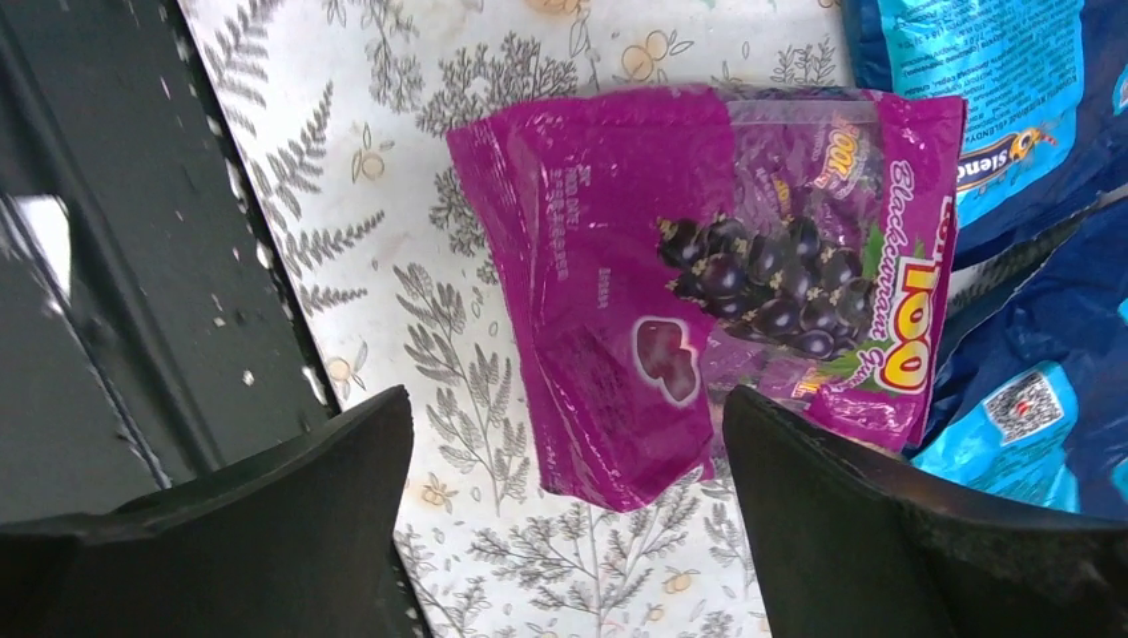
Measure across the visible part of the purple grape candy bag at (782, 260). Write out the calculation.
Actual size ≈ 14.6 cm
Edge pixels: (514, 320), (954, 222)
Apparent size = sqrt((954 - 514)^2 + (320 - 222)^2) = 451 px
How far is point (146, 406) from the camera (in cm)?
19.1
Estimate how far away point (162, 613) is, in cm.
5.9
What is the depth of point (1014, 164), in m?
0.228
